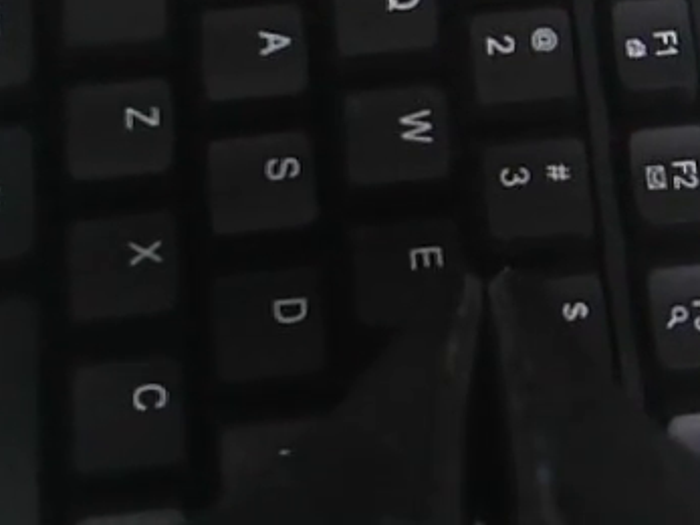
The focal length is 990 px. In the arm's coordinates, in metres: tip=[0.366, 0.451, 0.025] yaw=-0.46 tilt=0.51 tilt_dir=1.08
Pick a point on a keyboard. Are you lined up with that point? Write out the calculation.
Keyboard: at (218, 57)
Where the gripper would land: (478, 384)
Offset right in the picture: about -0.037 m
Offset up in the picture: about 0.044 m
Picture right, in the arm's axes = (cos(yaw), sin(yaw)) = (cos(-0.46), sin(-0.46)) = (0.896, -0.444)
Picture up, in the arm's axes = (-sin(yaw), cos(yaw)) = (0.444, 0.896)
Move = offset right * picture right + offset up * picture up = -0.037 * (0.896, -0.444) + 0.044 * (0.444, 0.896) = (-0.014, 0.056) m
New position = tip + move = (0.366, 0.451) + (-0.014, 0.056) = (0.352, 0.507) m
Length of the move = sqrt((-0.014)^2 + 0.056^2) = 0.058 m
Lined up (within 0.02 m)? 0.058 >= 0.02, so no
